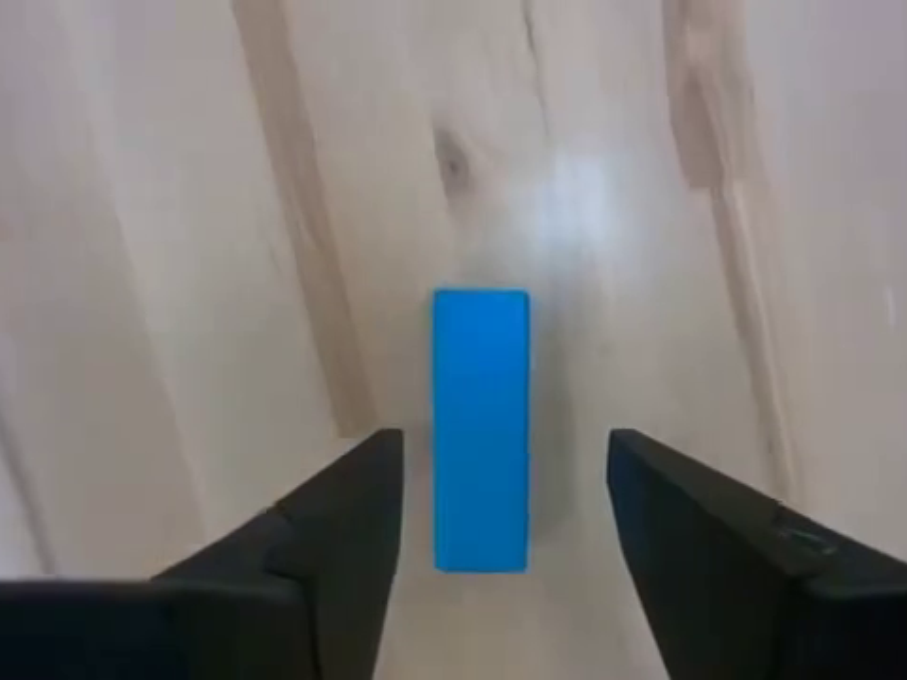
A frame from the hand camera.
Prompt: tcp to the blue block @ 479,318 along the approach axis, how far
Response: 47 millimeters

